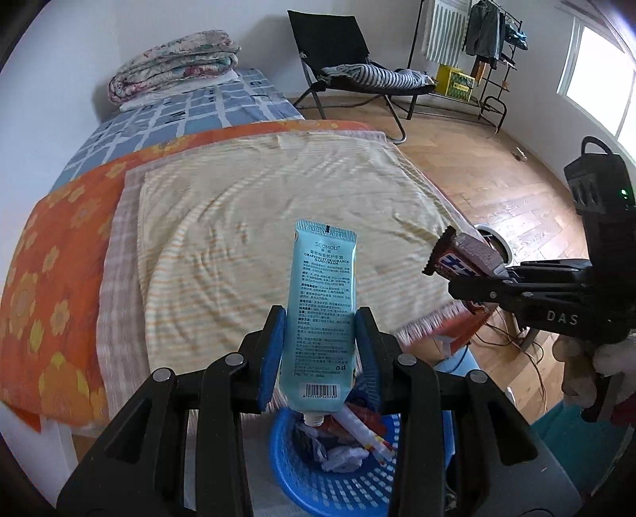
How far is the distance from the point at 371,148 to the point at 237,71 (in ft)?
4.477

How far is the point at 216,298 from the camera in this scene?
0.276 meters

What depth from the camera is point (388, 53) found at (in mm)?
1477

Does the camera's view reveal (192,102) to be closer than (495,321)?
No

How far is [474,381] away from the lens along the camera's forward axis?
2.36 inches

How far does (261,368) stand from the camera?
74mm

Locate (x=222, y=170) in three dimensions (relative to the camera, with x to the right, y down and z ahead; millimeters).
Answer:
(-186, -156, 429)

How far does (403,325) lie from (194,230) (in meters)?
0.319

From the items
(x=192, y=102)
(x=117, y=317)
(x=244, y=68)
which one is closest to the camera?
(x=117, y=317)

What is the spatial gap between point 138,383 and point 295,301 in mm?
252

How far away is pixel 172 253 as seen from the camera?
297mm

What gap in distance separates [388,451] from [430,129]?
191.5 cm

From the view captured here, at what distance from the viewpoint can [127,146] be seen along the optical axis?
1.895 feet

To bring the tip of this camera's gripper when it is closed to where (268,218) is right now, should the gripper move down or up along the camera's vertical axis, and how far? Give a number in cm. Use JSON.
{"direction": "up", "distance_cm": 8.4}

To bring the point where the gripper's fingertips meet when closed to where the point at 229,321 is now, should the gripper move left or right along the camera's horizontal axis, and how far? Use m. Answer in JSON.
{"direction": "left", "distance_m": 0.104}

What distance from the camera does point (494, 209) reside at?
3.346 ft

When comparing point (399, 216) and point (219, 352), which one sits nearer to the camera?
point (219, 352)

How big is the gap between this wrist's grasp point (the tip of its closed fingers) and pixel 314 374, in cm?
3.5

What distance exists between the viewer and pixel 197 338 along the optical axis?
9.60 inches

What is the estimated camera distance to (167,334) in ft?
0.778

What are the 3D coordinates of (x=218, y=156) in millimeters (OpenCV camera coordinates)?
(-211, -199, 456)

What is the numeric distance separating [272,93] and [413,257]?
890 millimetres

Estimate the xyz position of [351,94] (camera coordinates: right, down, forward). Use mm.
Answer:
(274, -1313, 1751)

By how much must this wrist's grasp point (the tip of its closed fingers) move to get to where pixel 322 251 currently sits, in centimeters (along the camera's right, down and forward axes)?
(0.2, -3.5, 0.3)

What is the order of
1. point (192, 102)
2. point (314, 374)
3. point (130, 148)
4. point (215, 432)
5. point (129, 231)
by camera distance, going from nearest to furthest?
point (215, 432)
point (314, 374)
point (129, 231)
point (130, 148)
point (192, 102)

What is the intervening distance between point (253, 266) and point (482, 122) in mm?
3122

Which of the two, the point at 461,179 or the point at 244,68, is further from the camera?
the point at 244,68
